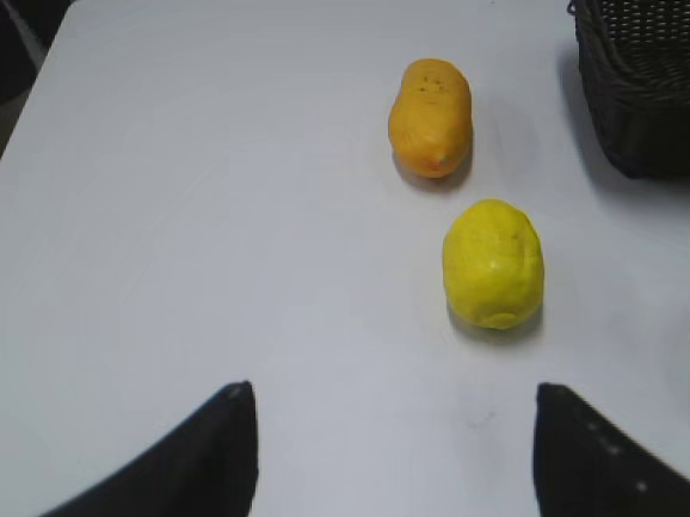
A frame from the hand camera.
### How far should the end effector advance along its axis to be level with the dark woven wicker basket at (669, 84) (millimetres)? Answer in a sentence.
The along-axis distance from the fingertips to the dark woven wicker basket at (669, 84) works out to 271 millimetres.

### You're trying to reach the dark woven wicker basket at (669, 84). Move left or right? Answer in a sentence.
With respect to the fingers, the dark woven wicker basket at (669, 84) is located on the right.

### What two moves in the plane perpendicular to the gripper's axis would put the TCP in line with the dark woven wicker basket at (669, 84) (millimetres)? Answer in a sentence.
The in-plane displacement from the gripper axis to the dark woven wicker basket at (669, 84) amounts to 166 millimetres to the right and 53 millimetres up.

